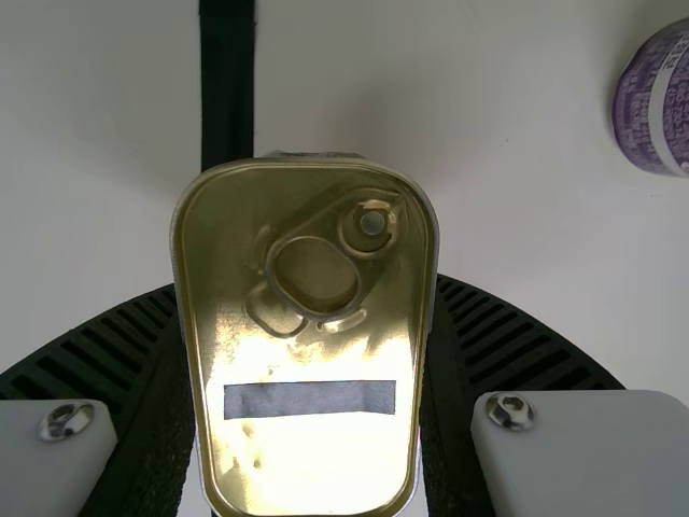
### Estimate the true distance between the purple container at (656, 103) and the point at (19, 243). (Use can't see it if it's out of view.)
9.4 inches

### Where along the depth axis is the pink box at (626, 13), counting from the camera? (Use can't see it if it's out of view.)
can't see it

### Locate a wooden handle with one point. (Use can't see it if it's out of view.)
can't see it

